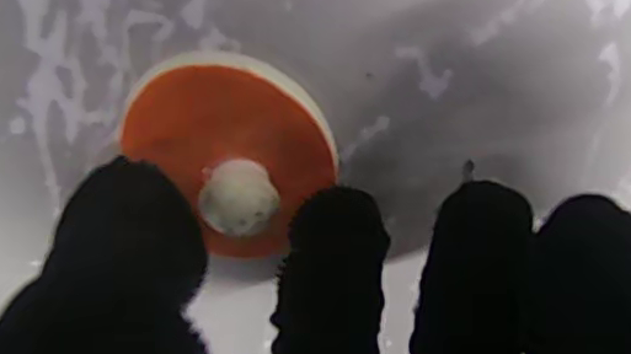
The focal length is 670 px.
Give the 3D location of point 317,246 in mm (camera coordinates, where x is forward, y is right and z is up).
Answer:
(120, 1, -13)

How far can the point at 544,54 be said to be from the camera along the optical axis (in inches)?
4.13

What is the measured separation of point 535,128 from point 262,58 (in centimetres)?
4.8

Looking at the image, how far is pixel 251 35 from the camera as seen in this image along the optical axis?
104 millimetres

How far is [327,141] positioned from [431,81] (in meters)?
0.020

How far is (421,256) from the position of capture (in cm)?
14.6

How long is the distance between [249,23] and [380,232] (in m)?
0.045

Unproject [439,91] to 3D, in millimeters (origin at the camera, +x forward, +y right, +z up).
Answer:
(111, 21, 14)

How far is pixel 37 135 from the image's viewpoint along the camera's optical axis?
0.404 ft

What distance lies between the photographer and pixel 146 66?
11.0 centimetres

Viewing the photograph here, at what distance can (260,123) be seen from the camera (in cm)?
11.2

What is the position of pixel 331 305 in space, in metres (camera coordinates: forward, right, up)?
(0.118, 0.003, -0.023)

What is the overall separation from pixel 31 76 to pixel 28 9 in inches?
0.52

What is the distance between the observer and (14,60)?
0.362 ft

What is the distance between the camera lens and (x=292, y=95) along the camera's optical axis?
0.110m

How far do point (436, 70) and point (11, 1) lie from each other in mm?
63

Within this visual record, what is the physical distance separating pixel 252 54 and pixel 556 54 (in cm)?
4.7

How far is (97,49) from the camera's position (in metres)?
0.108
